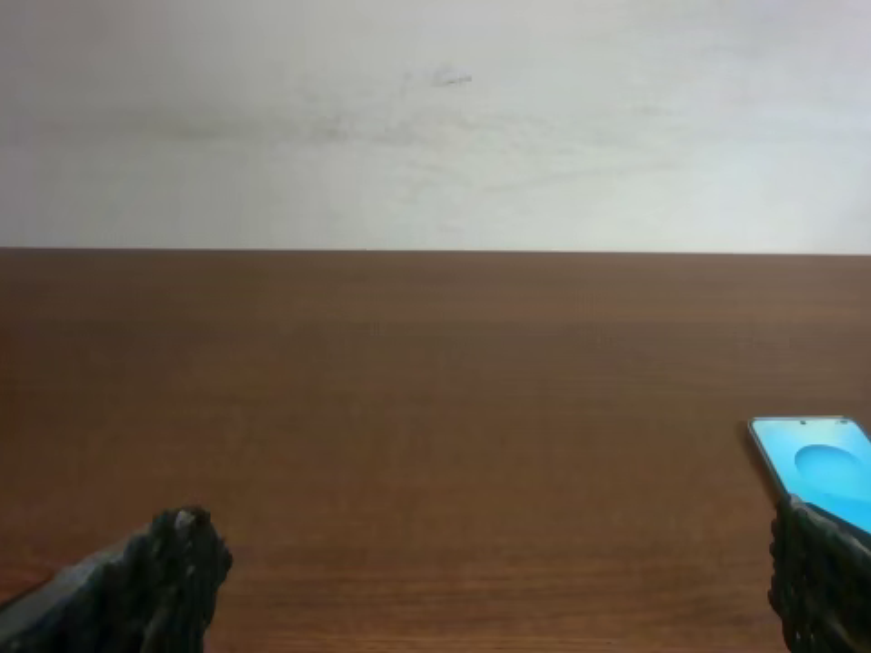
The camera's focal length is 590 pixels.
Compared with the jaws, the phone at (x=830, y=468) is off to the right.
The forward distance from the fingertips along the gripper's pointing direction to the phone at (x=830, y=468) is 20cm.
